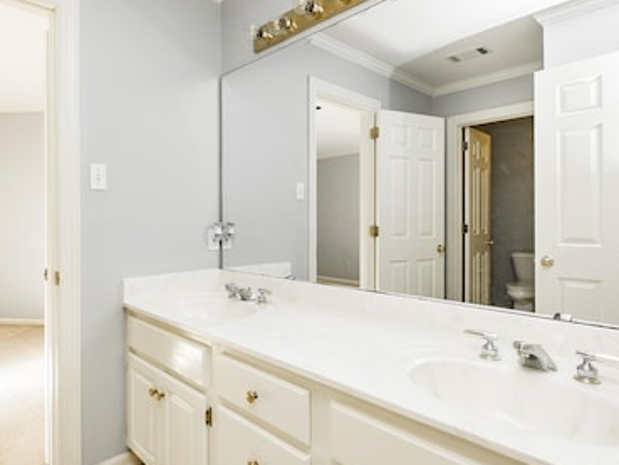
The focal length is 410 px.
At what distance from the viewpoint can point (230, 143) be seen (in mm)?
2206

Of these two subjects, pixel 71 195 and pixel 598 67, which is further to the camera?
pixel 71 195

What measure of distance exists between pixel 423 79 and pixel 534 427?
1097 millimetres

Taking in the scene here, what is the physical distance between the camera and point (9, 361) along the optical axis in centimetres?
323

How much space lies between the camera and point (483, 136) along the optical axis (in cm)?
138

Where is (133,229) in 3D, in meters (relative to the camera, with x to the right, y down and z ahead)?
(-0.85, -0.02, 1.87)

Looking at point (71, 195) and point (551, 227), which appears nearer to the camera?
point (551, 227)

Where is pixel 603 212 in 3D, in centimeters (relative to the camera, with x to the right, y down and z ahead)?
(74, -6, 118)

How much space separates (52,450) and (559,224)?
2.09 m

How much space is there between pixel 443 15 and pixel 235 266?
4.79 ft

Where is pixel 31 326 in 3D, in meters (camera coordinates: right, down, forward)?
(-3.17, 1.06, 4.33)

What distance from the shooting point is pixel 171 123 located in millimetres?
2015

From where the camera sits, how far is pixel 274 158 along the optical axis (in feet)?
6.76

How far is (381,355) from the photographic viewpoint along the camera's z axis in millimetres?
1197

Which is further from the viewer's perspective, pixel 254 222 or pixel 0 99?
pixel 0 99

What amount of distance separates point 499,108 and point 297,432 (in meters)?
1.12

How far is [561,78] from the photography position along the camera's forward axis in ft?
4.00

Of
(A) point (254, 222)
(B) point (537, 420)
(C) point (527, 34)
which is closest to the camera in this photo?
(B) point (537, 420)

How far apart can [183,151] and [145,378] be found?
1105 millimetres

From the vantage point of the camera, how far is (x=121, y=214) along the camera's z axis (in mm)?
1827

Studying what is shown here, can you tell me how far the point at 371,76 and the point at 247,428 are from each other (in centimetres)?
135

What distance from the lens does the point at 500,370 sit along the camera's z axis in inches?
44.8

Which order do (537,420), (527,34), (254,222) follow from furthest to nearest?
(254,222) > (527,34) > (537,420)
